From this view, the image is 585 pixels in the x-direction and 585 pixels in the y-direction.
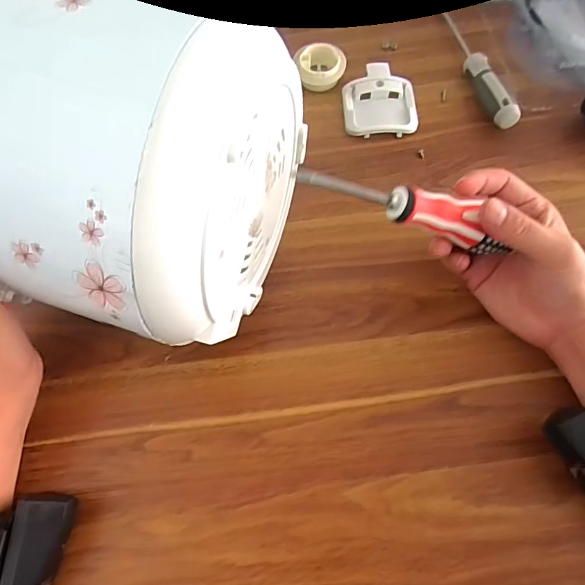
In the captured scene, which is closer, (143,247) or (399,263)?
(143,247)

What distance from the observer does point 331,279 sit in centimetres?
39.2

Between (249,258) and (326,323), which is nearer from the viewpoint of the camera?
(249,258)

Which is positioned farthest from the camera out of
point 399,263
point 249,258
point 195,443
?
point 399,263

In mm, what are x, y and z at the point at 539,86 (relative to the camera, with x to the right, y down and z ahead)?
(254, -212, 469)

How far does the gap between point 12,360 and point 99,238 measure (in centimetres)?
13.4

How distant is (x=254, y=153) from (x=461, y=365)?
0.233 meters

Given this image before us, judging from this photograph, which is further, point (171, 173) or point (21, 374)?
point (21, 374)

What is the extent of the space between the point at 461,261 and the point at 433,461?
14.6 centimetres

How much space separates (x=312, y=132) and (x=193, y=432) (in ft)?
1.003

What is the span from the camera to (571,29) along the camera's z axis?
492mm

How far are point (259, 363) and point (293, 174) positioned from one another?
15.2cm

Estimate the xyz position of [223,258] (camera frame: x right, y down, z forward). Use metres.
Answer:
(-0.040, -0.020, 0.265)

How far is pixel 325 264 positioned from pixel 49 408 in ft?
0.828

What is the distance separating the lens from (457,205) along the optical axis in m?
0.302

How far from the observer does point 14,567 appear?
0.931ft

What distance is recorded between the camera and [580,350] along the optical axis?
320 millimetres

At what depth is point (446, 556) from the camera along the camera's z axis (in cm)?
31.0

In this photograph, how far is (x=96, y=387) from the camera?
1.196ft

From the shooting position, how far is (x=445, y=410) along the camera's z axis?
1.133 feet

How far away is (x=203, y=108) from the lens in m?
0.205

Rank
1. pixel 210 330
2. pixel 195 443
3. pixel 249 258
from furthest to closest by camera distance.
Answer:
pixel 195 443 → pixel 249 258 → pixel 210 330

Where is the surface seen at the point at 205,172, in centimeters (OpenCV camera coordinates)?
(-4.0, -5.5, 21.0)
